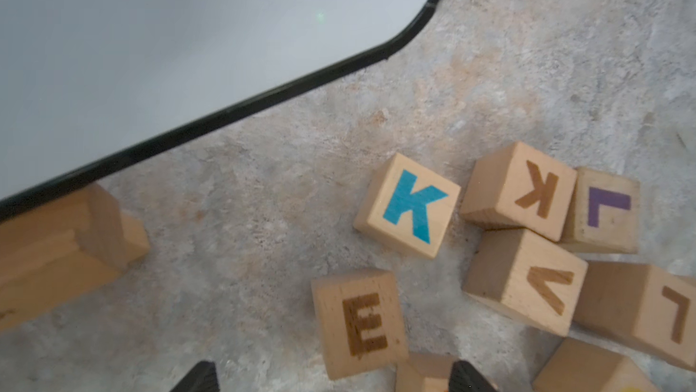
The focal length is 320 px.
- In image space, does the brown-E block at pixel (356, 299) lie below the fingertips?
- No.
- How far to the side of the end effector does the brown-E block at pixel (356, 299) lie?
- 0.7 cm right.
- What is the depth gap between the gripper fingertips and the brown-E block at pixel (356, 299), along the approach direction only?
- ~2.4 cm.
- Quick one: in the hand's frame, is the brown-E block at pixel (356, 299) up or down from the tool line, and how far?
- 0.3 cm up.
